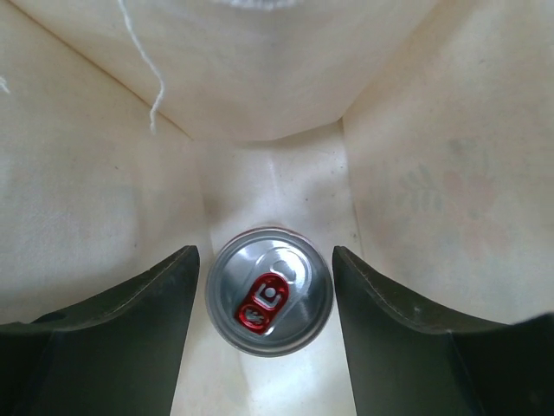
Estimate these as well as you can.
| tool tip to the can | 16 millimeters |
